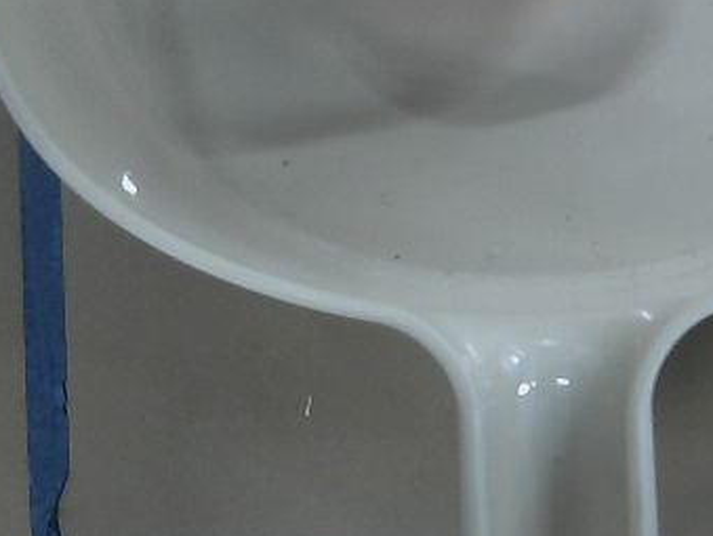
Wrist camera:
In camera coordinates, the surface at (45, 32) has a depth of 8.4 inches.
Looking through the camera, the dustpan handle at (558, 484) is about 5.9 inches away.
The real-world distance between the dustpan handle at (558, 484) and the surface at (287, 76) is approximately 5.0 inches.
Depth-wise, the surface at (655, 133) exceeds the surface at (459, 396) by 2.5 inches.
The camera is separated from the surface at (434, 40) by 9.0 inches.
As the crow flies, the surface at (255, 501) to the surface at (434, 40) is 4.5 inches.
